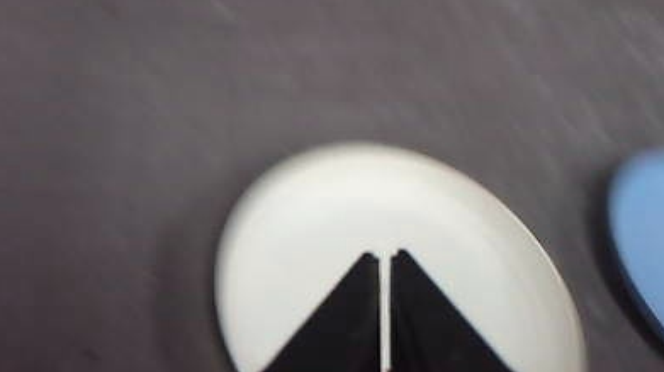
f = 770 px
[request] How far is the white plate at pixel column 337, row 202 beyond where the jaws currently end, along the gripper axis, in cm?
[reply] About 29.1 cm.
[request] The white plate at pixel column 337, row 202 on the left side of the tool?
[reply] Yes.
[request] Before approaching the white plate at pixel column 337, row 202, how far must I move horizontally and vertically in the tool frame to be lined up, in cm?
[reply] Left 3.0 cm, down 14.8 cm.
